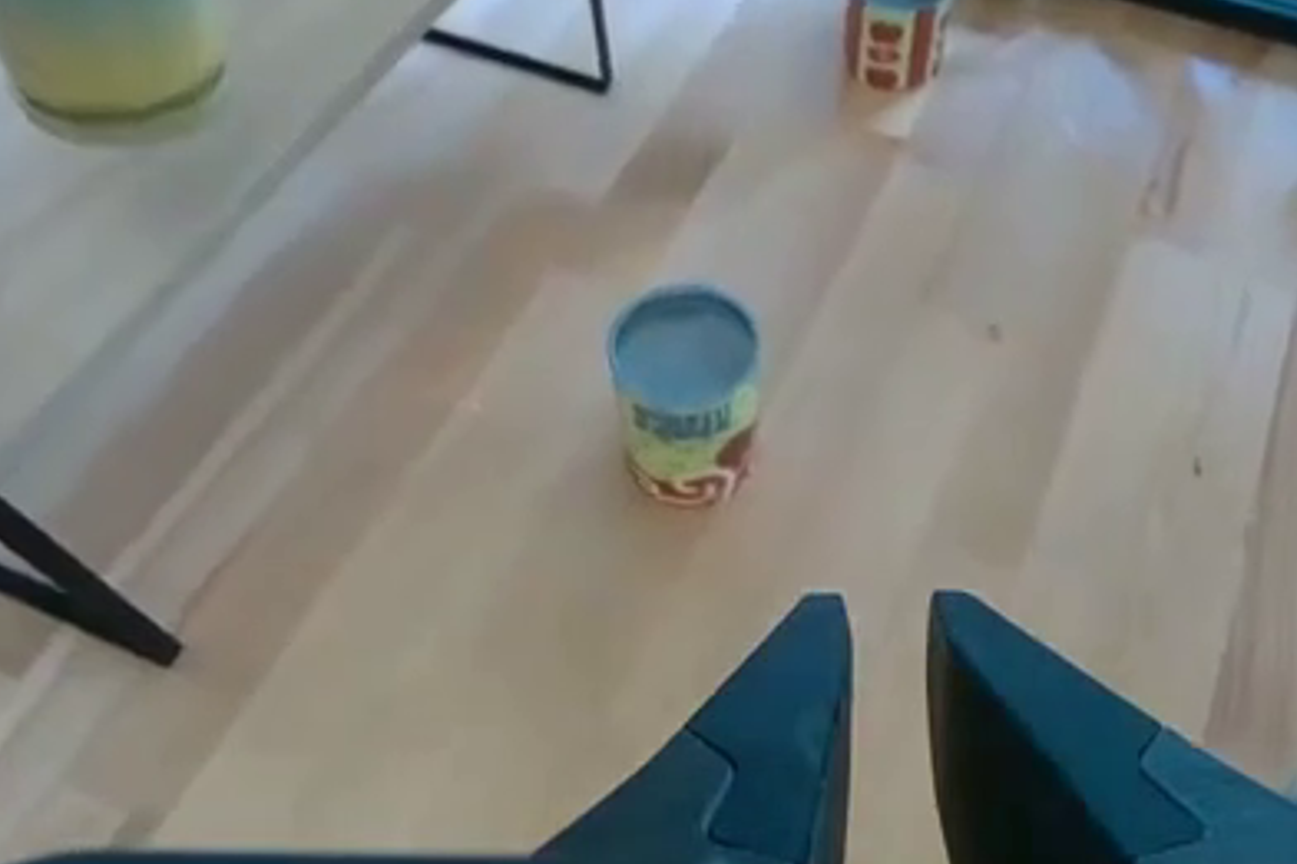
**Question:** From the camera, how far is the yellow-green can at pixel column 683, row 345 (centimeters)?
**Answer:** 45.5cm or so.

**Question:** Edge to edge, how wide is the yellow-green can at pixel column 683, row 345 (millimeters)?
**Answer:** I'd estimate 56mm.

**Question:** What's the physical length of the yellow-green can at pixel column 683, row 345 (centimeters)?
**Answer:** Somewhere around 9.9cm.

